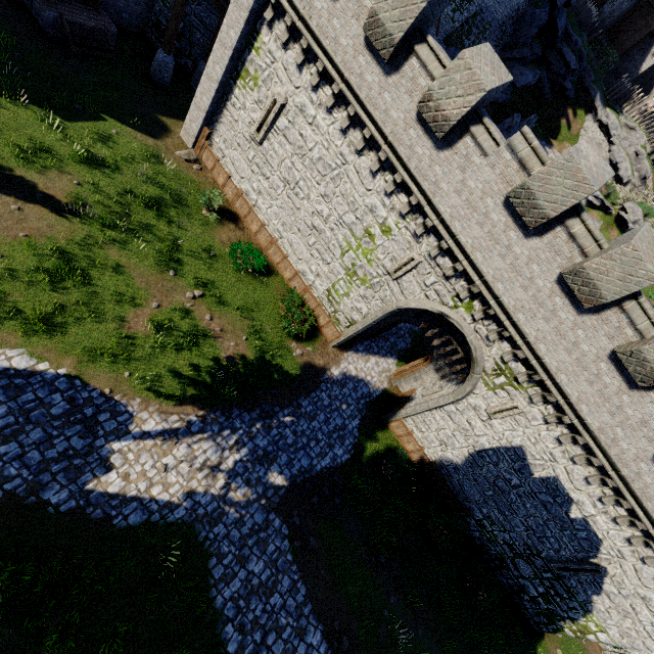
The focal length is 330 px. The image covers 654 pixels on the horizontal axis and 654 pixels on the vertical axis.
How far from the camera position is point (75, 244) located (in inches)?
457

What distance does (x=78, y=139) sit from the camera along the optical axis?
42.7ft

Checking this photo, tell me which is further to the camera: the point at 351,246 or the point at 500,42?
the point at 500,42

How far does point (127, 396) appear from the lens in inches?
418

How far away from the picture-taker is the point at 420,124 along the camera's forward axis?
1090cm

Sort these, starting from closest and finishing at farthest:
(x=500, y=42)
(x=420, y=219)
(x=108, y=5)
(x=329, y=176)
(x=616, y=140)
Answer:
(x=420, y=219)
(x=329, y=176)
(x=108, y=5)
(x=500, y=42)
(x=616, y=140)

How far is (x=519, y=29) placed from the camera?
2794 cm

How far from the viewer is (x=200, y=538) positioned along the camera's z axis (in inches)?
401

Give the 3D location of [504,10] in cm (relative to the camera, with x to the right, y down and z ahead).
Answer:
(1350, -2407, 2489)

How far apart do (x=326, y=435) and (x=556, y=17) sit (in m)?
39.5

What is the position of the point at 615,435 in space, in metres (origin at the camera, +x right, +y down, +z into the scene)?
(10.13, 3.82, 11.48)

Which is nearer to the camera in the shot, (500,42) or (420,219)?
(420,219)

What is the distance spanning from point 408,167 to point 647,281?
783 centimetres

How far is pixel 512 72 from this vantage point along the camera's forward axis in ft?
101

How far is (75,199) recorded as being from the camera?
12.2 meters

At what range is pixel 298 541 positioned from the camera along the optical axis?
11.8m

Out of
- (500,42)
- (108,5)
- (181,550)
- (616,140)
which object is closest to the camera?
(181,550)

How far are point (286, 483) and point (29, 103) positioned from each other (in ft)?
58.0

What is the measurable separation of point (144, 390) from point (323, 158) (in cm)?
1134

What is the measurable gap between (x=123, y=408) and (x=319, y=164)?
11897mm

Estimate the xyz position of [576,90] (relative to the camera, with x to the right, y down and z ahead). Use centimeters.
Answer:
(2622, -2482, 3431)

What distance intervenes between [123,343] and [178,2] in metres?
16.1

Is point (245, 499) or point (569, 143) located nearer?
point (245, 499)
